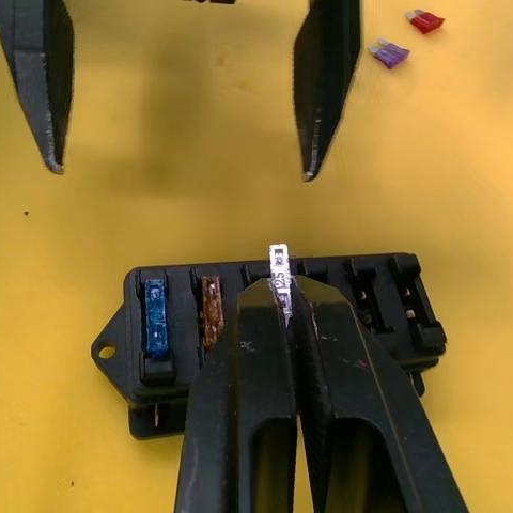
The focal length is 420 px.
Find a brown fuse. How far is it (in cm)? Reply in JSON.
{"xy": [213, 307], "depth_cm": 11.7}
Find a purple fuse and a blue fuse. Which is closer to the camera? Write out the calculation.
Purple fuse: pixel (390, 53), depth: about 22.6 cm
Blue fuse: pixel (155, 299), depth: about 11.4 cm
Compare the depths: 11.4 < 22.6
Closer to the camera: blue fuse
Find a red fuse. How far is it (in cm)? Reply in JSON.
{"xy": [426, 21], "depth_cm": 24.7}
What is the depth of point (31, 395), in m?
0.118
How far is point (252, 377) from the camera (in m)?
0.062
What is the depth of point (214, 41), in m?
0.211
